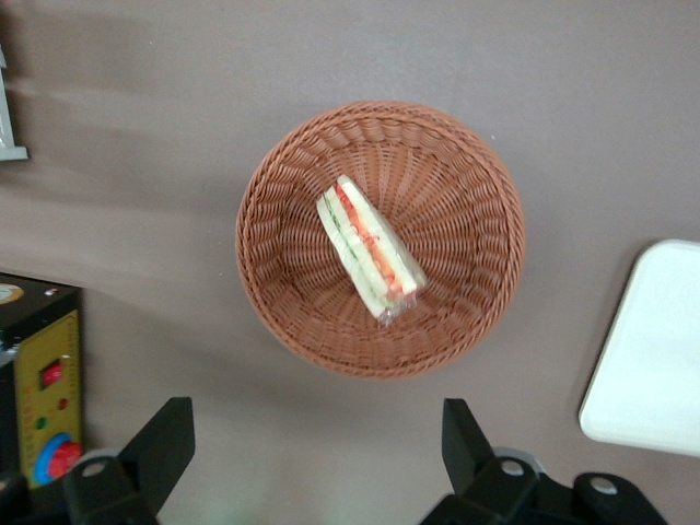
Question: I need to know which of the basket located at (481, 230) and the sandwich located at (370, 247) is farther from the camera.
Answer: the basket

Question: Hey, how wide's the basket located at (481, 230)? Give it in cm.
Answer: 28.9 centimeters

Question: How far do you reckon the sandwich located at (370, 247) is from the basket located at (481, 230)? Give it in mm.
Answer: 144 millimeters

